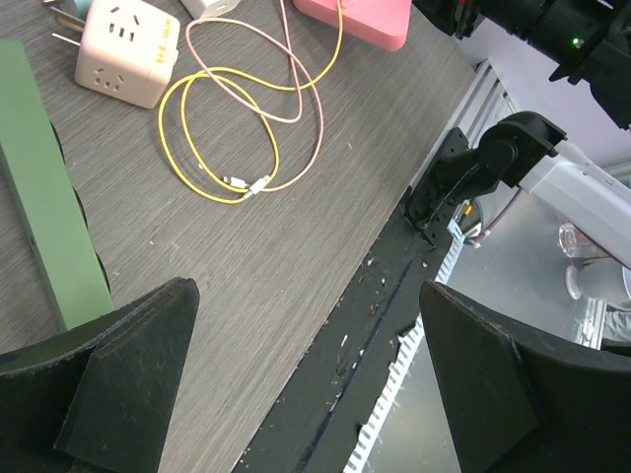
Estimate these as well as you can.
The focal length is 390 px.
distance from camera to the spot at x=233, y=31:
38.1 cm
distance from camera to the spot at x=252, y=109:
35.9 cm
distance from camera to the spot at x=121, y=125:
30.4 cm
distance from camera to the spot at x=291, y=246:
38.1 cm
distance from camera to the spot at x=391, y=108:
51.1 cm
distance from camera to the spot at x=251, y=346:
34.0 cm
